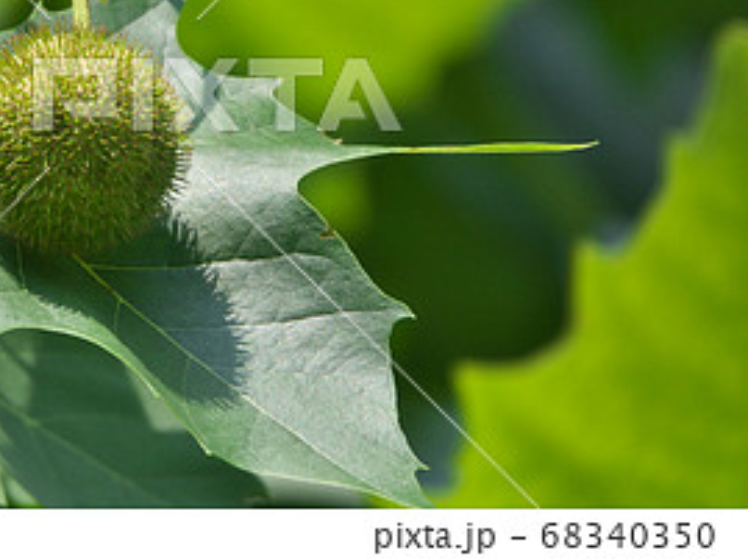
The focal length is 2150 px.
Estimate the distance between the camera and the spiky green seed ball.
Close to 26.1cm.
